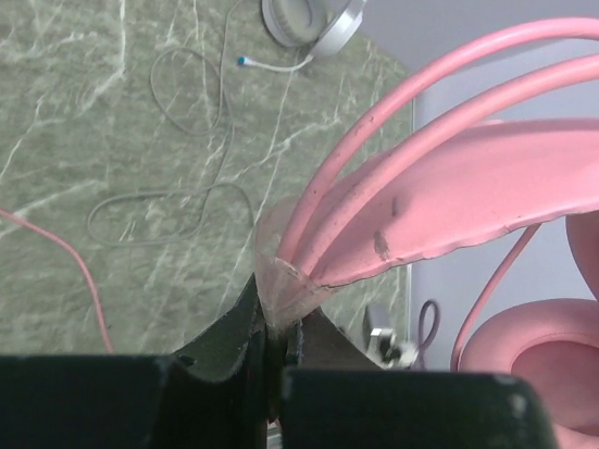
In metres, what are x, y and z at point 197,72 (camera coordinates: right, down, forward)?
(-0.134, -0.200, 0.564)

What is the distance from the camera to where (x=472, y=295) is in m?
0.874

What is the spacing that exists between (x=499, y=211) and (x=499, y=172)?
0.037ft

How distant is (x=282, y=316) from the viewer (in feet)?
0.328

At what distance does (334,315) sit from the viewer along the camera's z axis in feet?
2.394

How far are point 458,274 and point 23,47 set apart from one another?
0.826m

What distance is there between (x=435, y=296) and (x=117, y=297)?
2.245 ft

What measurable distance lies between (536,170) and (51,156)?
1.501 feet

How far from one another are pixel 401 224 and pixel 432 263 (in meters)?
0.898

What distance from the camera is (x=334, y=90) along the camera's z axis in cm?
76.6

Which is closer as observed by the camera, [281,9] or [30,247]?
[30,247]

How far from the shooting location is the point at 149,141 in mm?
511

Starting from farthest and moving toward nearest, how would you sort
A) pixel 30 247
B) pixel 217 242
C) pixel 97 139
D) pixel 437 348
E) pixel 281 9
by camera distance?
pixel 437 348 > pixel 281 9 > pixel 217 242 > pixel 97 139 > pixel 30 247

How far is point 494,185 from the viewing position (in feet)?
0.330

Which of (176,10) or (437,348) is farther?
(437,348)

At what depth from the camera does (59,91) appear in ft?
1.451

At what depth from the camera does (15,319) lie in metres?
0.403

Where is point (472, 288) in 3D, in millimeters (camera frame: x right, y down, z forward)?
(360, 134, 875)

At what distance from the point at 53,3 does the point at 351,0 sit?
358 mm

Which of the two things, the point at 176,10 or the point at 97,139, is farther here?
the point at 176,10

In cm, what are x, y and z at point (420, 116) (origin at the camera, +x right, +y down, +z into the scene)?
(28.7, -25.5, 101.2)

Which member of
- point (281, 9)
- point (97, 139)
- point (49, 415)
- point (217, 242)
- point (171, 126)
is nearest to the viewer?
point (49, 415)

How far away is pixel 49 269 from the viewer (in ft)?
1.398
